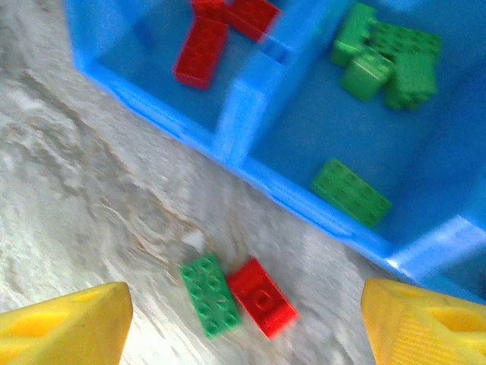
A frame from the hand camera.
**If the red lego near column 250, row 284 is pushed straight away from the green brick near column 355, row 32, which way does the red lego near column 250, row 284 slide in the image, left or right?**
Left

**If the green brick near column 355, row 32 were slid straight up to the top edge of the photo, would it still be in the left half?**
No

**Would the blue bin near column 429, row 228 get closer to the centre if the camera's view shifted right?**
Yes

